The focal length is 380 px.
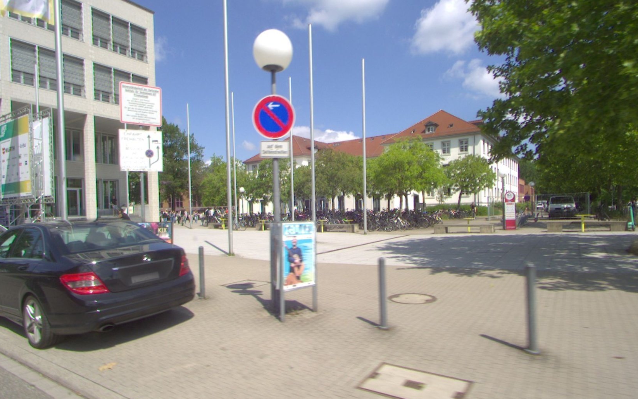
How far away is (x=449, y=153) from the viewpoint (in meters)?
56.7

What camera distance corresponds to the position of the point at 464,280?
7.41 m

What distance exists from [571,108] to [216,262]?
9598 millimetres

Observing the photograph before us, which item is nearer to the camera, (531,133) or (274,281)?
(274,281)

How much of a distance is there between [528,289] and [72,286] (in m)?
6.68

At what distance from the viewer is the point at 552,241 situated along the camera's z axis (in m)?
14.0

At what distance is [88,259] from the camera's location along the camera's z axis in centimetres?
423

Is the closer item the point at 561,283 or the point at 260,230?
the point at 561,283

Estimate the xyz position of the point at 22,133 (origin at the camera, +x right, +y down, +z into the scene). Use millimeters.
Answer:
(-11737, -2485, 14975)

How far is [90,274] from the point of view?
4080 millimetres

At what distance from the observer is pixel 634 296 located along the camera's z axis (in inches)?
225

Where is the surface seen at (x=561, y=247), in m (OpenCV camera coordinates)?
(7.38, 1.42, 11.68)

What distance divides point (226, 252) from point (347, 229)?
11224mm

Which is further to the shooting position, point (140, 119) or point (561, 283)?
point (140, 119)

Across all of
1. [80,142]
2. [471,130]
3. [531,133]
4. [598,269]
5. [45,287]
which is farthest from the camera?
[471,130]

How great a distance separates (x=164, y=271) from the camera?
15.7 ft

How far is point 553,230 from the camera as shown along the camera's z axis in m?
18.2

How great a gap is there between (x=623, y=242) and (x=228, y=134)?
44.6 feet

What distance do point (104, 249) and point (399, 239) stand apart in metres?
15.1

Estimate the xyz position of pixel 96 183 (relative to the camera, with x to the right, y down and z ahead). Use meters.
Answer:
(-17.82, -1.23, 30.21)

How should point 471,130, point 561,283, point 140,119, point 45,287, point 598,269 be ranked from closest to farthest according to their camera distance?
1. point 45,287
2. point 561,283
3. point 140,119
4. point 598,269
5. point 471,130

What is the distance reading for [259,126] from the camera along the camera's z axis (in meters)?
5.37

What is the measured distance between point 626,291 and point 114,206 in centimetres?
3894
